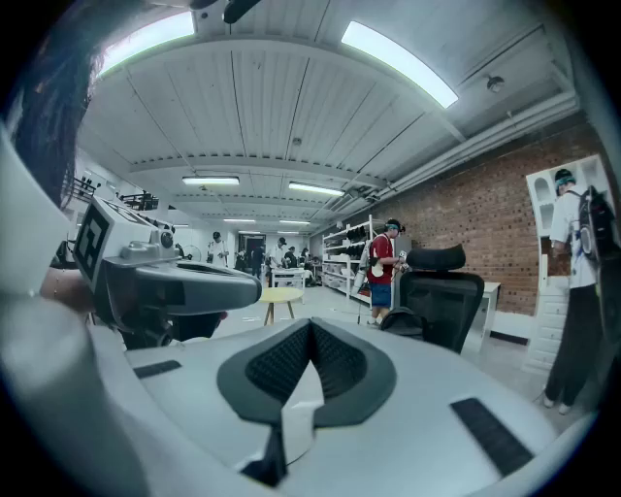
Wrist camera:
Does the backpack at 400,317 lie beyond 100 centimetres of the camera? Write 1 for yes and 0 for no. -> 0
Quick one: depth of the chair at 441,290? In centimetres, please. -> 64.6 centimetres.
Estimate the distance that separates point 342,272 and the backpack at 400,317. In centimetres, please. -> 335.5 centimetres.
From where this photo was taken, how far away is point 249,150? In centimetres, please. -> 213.4 centimetres.
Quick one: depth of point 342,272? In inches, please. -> 157.8 inches.
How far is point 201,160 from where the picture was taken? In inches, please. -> 80.4 inches.
